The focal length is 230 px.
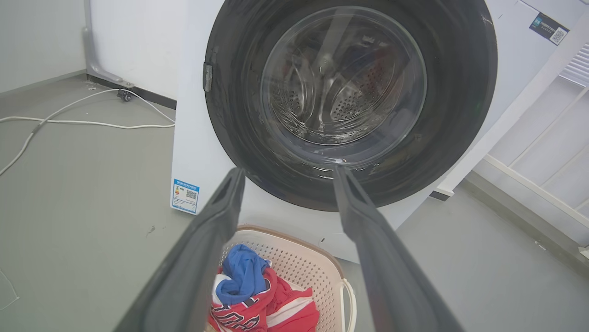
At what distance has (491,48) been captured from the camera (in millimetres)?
318

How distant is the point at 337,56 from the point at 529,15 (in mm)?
311

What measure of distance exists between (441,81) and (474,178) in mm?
1592

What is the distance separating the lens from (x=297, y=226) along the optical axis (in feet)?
2.09

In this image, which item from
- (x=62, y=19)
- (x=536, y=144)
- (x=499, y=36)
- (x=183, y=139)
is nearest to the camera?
(x=499, y=36)

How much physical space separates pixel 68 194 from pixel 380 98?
2.819ft

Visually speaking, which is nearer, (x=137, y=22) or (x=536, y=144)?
(x=137, y=22)

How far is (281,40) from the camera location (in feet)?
1.29

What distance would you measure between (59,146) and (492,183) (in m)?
2.39

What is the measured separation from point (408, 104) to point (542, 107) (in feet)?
5.29

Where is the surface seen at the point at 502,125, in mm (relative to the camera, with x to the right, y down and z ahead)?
(988, -160, 1031)

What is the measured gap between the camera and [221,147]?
51.5cm

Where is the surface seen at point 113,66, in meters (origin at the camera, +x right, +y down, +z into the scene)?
(-0.857, -0.441, 1.035)

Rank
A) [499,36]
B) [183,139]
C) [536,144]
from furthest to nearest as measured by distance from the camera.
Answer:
[536,144] > [183,139] > [499,36]

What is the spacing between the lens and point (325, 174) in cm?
49.6

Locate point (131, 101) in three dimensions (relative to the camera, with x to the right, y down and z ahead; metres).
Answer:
(-0.785, -0.279, 1.063)

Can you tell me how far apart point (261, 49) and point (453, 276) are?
3.390 ft

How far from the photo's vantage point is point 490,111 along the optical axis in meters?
0.42

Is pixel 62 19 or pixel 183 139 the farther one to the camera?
pixel 62 19

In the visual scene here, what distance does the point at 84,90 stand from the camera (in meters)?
1.01

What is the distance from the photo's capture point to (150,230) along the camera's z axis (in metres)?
0.61

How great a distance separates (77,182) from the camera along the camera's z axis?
64.8cm

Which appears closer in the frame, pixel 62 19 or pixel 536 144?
pixel 62 19
